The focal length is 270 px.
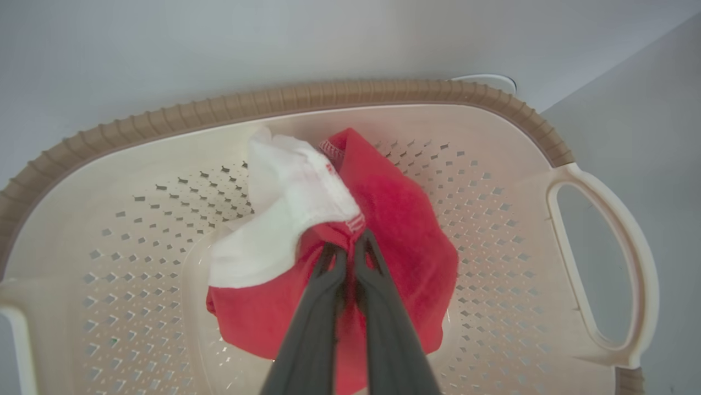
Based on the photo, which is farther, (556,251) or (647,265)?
(556,251)

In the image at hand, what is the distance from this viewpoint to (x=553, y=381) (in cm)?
15.2

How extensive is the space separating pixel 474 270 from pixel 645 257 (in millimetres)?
103

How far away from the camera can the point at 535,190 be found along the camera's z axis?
0.15 meters

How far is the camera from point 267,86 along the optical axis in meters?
0.13

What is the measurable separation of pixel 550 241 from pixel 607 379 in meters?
0.07

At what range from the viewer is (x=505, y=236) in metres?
0.17

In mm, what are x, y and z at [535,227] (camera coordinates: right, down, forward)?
(108, 18, 154)

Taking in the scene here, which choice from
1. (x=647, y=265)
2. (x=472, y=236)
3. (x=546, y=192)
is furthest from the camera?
(x=472, y=236)

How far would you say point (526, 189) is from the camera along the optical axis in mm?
151

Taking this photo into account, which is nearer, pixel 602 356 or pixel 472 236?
pixel 602 356

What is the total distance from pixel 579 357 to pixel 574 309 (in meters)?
0.03

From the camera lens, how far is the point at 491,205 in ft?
0.57

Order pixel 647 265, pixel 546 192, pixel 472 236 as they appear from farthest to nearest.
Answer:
pixel 472 236 → pixel 546 192 → pixel 647 265

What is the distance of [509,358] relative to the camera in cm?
17.7

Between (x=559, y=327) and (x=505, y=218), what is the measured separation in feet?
0.22

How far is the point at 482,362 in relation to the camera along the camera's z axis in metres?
0.19

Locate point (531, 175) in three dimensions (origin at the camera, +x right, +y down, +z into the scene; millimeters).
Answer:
(100, -12, 145)

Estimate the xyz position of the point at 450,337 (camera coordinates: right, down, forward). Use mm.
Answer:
(85, 118, 225)

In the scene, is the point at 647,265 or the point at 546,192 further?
the point at 546,192

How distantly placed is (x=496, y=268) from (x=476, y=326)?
0.05 meters

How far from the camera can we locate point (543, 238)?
151 mm

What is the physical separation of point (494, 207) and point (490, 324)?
0.286 ft
